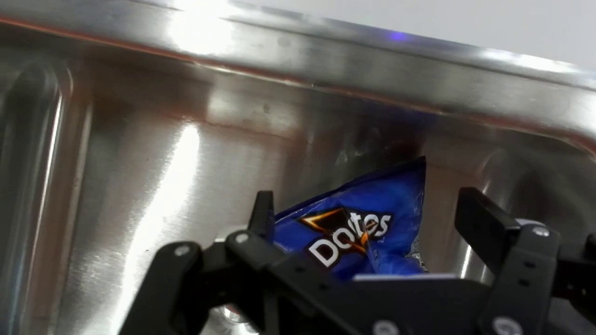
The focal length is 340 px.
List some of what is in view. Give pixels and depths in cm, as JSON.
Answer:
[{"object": "Dorito pack", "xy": [365, 220], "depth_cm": 22.9}]

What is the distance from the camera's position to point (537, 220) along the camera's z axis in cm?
22.8

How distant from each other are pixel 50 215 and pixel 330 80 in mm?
271

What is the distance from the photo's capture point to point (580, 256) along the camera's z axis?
0.11 metres

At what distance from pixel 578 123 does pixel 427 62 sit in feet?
0.26

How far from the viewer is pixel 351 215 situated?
233mm

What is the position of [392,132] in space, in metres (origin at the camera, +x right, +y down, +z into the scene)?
(0.074, -0.025, 0.275)

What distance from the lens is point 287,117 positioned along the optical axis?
0.29 m

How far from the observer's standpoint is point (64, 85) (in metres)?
0.28

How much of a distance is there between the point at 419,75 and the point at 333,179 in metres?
0.13

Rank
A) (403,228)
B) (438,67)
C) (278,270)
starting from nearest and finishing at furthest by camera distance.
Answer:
(278,270) < (438,67) < (403,228)

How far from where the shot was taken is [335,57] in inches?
6.89

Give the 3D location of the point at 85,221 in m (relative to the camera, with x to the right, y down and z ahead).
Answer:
(-0.195, 0.053, 0.308)

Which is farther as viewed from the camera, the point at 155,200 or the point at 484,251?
the point at 155,200

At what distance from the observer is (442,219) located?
0.27 meters

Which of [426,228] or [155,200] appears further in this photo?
[155,200]

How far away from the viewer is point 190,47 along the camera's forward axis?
183 millimetres

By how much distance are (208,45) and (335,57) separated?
6.8 cm
